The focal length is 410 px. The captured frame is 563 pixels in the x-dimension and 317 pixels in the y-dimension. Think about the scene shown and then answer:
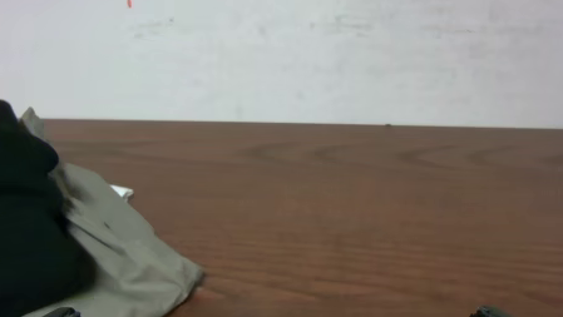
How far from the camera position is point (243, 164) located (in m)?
0.509

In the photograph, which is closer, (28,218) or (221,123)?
(28,218)

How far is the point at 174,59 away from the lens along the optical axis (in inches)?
23.42

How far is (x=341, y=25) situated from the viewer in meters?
0.563

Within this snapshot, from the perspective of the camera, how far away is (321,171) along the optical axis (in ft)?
1.631

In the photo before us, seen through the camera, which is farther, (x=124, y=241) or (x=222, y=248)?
(x=222, y=248)

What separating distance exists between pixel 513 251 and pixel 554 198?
4.96 inches

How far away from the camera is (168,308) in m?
0.297

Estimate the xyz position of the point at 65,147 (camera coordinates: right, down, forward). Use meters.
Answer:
(-0.296, -0.015, 0.554)

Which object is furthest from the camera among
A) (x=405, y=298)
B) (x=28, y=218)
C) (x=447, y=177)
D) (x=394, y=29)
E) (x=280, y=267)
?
(x=394, y=29)

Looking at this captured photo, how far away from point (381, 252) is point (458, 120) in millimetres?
339

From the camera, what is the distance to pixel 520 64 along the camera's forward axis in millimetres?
579

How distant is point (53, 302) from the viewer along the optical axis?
256mm

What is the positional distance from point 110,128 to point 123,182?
0.173 meters

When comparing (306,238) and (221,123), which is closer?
(306,238)

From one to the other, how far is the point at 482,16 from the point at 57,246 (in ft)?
1.844

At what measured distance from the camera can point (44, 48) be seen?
1.958 feet

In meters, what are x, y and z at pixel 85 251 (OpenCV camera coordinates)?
(-0.152, 0.072, 0.309)

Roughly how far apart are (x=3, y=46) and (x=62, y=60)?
87 millimetres

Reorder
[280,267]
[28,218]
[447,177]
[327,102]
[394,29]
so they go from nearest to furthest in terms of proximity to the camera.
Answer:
[28,218], [280,267], [447,177], [394,29], [327,102]

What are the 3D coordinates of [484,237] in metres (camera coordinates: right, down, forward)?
(0.194, 0.076, 0.387)

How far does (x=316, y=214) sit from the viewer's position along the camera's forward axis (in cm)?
41.7

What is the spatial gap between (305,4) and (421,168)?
0.863 feet
